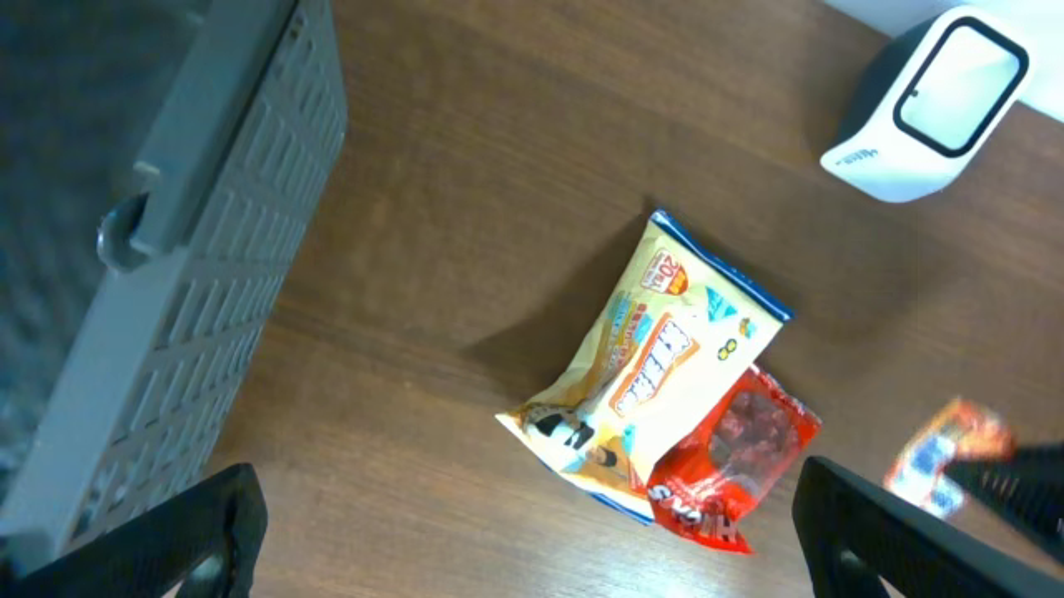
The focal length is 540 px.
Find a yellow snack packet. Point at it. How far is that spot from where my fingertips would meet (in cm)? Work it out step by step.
Where the fingertips would meet: at (529, 492), depth ≈ 9.5 cm
Yellow snack packet: at (689, 323), depth ≈ 41.5 cm
Ahead = object depth - fingertip depth = 41.5 - 9.5 = 32.0 cm
Right of the fingertips ≈ 12.0 cm
Down from the fingertips ≈ -1.7 cm
Distance = sqrt(ahead^2 + right^2 + down^2) = sqrt(32.0^2 + 12.0^2 + (-1.7)^2) = 34.2 cm
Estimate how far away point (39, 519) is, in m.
0.153
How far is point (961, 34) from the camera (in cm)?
39.1
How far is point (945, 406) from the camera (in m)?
0.492
